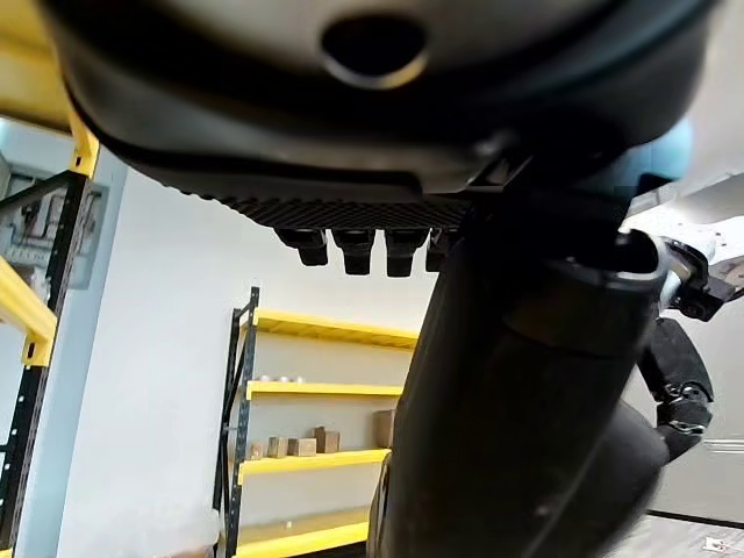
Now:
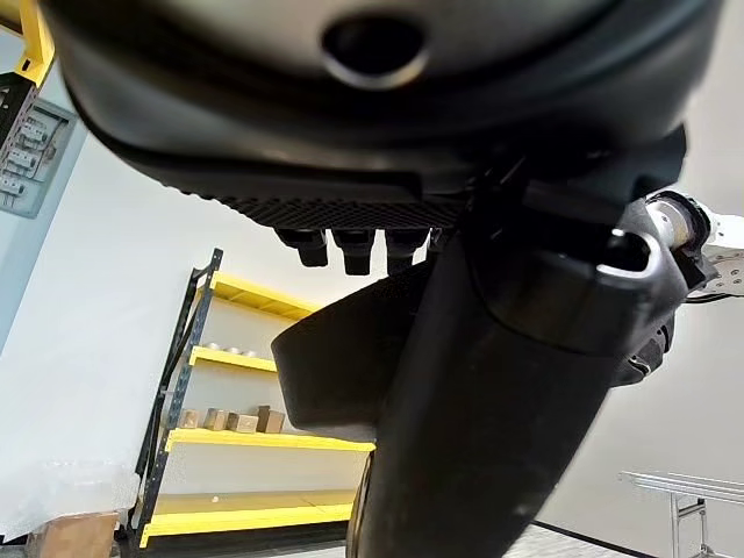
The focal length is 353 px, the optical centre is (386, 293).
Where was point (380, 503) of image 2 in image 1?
on the gripper
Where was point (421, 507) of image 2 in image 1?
moved
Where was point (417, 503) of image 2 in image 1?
moved
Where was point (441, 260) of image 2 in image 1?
on the gripper
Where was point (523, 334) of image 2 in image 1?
on the gripper
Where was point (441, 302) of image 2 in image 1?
on the gripper
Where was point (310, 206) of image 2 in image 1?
on the gripper
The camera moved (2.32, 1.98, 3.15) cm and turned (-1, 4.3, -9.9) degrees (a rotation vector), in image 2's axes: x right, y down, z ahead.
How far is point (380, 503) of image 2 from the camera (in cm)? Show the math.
In image 1: it moves with the camera, so can't triangulate
Depth: about 8.4 cm
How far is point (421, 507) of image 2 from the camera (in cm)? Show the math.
In image 1: it moved, so can't triangulate
Depth: about 7.8 cm
